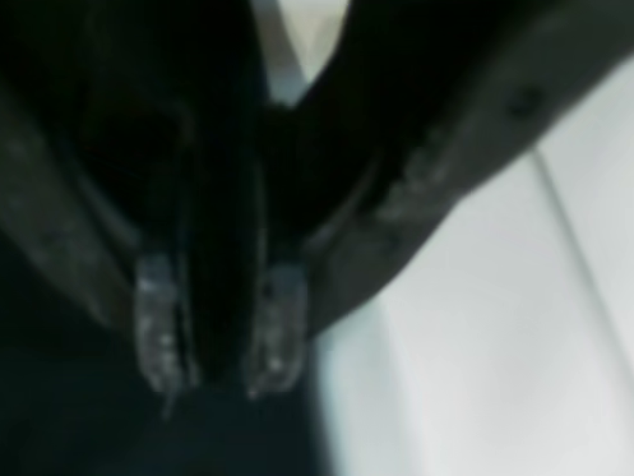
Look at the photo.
Operator: Say the depth of the point at (x=633, y=383).
[1] 0.241 meters [2] 0.122 meters
Robot: [2] 0.122 meters
Operator: Depth reading at the point at (x=512, y=428)?
[1] 0.066 meters [2] 0.128 meters
Robot: [2] 0.128 meters
Operator: how far between the point at (x=387, y=374) and the point at (x=573, y=169)
[1] 0.052 meters [2] 0.086 meters
Robot: [1] 0.052 meters
Operator: depth from camera for the point at (x=573, y=169)
[1] 0.128 meters [2] 0.071 meters
Robot: [1] 0.128 meters
Operator: Figure out whether the point at (x=234, y=472) or the point at (x=625, y=153) is nearer the camera.
[1] the point at (x=625, y=153) [2] the point at (x=234, y=472)
Robot: [1] the point at (x=625, y=153)
Operator: Say how far the point at (x=512, y=428) is from the point at (x=625, y=153).
[1] 0.025 meters [2] 0.053 meters [3] 0.226 meters [4] 0.109 meters
Robot: [2] 0.053 meters
Operator: Let me check the distance from the point at (x=287, y=443) to the point at (x=234, y=472).
Robot: 0.016 meters
